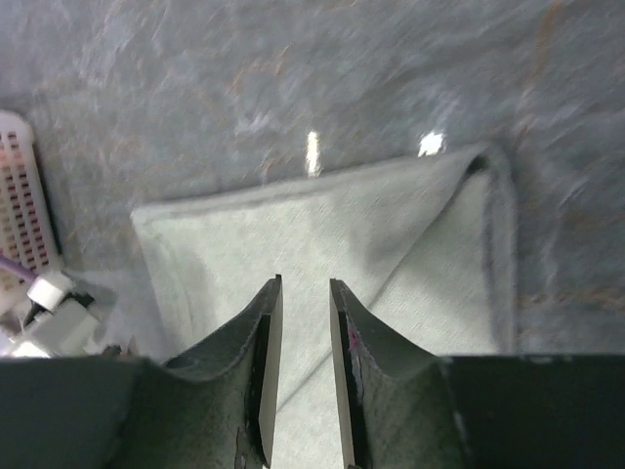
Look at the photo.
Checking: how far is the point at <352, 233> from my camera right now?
Around 174 millimeters
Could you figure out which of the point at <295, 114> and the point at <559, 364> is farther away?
The point at <295, 114>
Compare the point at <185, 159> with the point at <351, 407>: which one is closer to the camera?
The point at <351, 407>
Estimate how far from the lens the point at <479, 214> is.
Around 139 millimeters
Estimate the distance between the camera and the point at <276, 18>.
Around 172 millimeters
